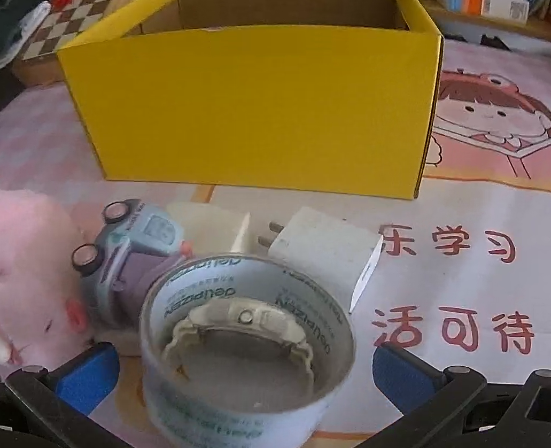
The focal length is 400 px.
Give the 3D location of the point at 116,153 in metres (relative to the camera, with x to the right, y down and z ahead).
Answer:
(-0.118, -0.054, 0.280)

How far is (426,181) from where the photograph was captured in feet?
0.92

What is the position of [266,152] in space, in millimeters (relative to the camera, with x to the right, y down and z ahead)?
(-6, -47, 257)

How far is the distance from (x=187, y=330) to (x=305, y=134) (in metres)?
0.14

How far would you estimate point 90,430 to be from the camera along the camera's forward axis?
0.06 metres

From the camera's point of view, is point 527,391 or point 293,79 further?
point 293,79

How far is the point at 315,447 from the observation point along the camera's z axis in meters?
0.16

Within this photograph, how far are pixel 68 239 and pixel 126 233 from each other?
47 mm

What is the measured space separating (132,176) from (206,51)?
0.13 metres

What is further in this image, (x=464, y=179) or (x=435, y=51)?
(x=464, y=179)

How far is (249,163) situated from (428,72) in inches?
5.12

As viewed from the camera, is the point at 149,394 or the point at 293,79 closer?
the point at 149,394

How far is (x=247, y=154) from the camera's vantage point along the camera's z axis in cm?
26.2

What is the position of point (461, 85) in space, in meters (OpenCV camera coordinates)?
(0.209, -0.156, 0.393)

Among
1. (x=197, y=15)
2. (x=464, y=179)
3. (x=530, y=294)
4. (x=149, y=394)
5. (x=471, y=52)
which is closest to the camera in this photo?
(x=149, y=394)

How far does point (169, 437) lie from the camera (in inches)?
5.24

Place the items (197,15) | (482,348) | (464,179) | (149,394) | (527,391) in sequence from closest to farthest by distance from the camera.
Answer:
(527,391) → (149,394) → (482,348) → (464,179) → (197,15)

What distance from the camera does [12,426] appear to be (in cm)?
6.5

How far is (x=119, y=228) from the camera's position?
169 mm

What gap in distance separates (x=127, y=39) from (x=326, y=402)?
217 millimetres

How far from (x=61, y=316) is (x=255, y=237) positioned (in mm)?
128

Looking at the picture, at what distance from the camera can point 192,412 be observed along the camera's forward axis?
117 millimetres

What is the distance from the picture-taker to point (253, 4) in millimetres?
372
